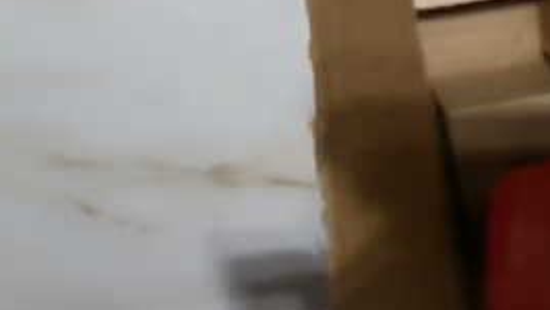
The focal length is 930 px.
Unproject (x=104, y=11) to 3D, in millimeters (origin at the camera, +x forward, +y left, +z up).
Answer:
(408, 75, 64)

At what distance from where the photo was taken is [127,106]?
1.370 ft

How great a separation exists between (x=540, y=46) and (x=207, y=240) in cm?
16.5

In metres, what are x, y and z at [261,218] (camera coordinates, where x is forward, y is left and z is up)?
(0.426, 0.006, -0.029)

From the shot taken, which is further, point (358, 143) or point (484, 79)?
point (484, 79)

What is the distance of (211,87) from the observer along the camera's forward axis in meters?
0.414

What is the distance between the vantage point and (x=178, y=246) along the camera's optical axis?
1.415ft

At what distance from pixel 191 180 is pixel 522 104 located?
152 mm

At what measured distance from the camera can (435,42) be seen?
401mm

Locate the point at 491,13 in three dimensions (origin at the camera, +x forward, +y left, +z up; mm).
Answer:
(398, -88, 58)

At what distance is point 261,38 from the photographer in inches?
16.05

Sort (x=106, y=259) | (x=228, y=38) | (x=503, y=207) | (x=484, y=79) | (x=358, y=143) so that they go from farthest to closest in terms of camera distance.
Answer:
(x=106, y=259) → (x=228, y=38) → (x=484, y=79) → (x=503, y=207) → (x=358, y=143)

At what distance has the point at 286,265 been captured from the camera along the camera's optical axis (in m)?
0.430

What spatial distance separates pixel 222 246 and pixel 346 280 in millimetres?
204

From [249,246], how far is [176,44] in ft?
0.322

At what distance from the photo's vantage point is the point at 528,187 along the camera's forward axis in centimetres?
25.5

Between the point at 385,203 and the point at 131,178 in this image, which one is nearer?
the point at 385,203

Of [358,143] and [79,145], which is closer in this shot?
[358,143]

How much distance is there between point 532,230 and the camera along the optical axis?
0.258 m

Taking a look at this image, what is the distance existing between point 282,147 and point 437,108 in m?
0.084

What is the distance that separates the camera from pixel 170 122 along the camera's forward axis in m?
0.418

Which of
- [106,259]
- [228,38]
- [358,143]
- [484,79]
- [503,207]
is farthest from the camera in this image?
[106,259]

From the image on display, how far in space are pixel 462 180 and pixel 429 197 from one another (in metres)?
0.079
